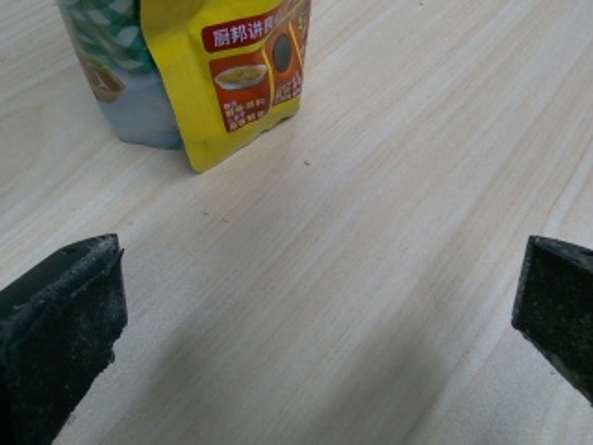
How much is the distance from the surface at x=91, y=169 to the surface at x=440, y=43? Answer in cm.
Approx. 15.2 cm.
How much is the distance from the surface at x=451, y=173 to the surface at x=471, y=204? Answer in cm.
Approx. 1.4 cm.
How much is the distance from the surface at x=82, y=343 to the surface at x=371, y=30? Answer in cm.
Approx. 16.9 cm.
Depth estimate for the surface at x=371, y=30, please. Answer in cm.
Approx. 17.9 cm.
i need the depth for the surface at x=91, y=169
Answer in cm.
Approx. 13.7 cm.
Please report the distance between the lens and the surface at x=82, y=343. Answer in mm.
Approx. 69 mm.
